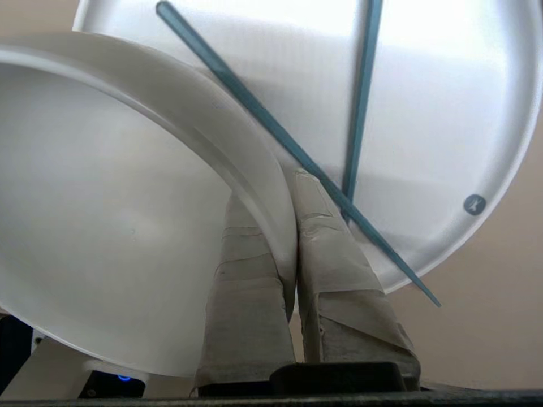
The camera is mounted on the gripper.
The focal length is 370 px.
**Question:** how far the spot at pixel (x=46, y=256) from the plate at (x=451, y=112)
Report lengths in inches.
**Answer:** About 8.8 inches.

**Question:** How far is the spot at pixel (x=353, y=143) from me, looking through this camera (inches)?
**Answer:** About 8.4 inches.

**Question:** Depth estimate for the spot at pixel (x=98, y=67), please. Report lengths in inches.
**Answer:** About 3.2 inches.

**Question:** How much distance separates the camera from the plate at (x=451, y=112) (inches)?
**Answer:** About 8.3 inches.

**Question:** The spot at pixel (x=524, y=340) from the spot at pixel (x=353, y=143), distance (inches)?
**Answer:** About 9.1 inches.

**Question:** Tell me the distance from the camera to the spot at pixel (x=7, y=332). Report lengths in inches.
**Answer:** About 11.9 inches.

